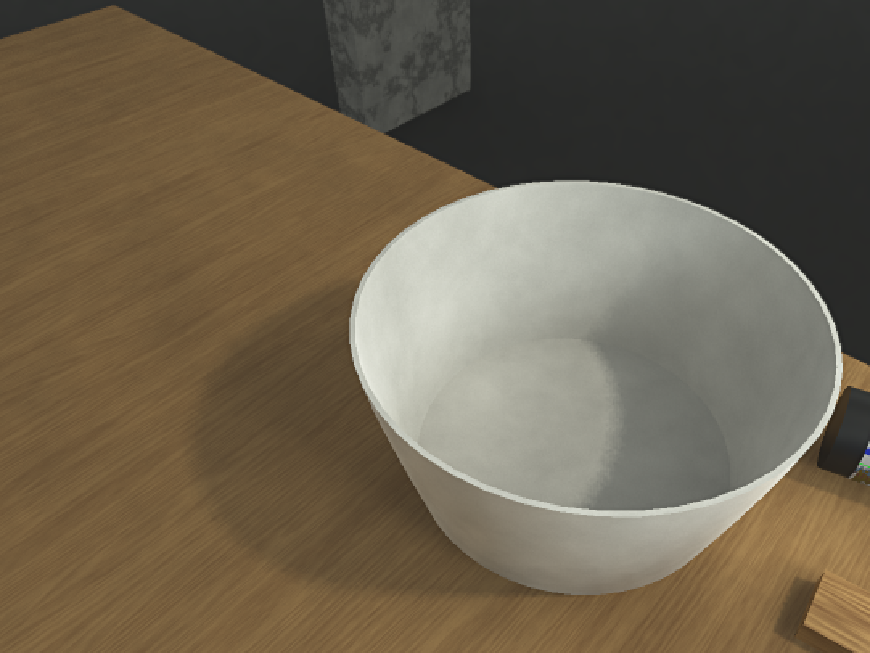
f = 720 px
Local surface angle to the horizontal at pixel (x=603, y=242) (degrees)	78
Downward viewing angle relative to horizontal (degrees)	42
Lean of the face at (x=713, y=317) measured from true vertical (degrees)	13
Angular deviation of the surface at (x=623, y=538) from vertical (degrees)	11
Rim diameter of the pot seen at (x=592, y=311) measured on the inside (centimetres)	21.5
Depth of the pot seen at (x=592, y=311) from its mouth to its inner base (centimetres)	9.9
